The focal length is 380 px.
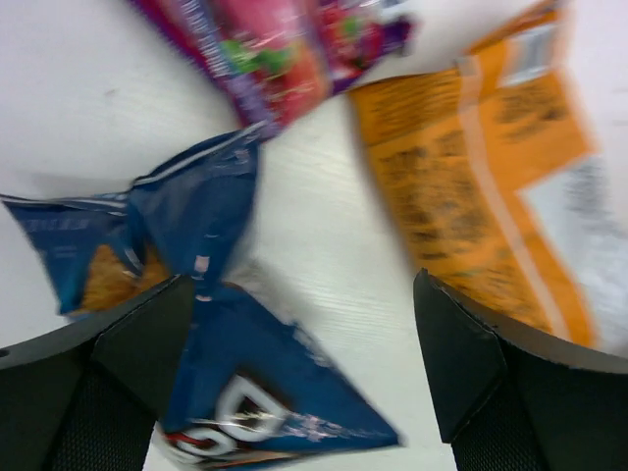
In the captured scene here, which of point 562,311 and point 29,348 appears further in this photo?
point 562,311

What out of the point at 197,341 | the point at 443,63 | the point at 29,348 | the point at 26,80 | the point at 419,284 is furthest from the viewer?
the point at 443,63

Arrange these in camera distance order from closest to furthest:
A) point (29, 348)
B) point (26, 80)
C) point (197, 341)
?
1. point (29, 348)
2. point (197, 341)
3. point (26, 80)

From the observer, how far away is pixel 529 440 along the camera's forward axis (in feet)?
0.24

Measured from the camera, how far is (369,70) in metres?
0.25

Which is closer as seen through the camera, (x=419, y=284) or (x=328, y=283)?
(x=419, y=284)

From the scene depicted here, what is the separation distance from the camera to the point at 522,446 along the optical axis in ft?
0.24

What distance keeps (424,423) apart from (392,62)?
0.968 feet

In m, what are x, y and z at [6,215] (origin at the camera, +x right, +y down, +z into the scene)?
(-0.192, -0.014, 0.230)

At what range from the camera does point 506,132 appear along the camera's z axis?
0.26 meters

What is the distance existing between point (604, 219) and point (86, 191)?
0.34 metres

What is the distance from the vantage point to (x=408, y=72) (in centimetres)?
27.4

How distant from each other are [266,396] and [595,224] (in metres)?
0.24

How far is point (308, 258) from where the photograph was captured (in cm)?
28.0

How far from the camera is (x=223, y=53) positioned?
0.20 meters

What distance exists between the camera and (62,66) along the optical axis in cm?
22.5

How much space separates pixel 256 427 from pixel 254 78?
18.4 centimetres

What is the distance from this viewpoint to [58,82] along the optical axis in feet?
0.74

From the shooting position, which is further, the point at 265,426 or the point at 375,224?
the point at 375,224

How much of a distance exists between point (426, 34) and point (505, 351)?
10.20 inches

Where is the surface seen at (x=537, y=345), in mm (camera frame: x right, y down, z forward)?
(44, 22, 77)

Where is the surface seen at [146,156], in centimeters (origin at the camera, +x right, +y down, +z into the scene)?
(-11.2, -5.3, 24.4)

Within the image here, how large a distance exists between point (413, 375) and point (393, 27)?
0.26 meters
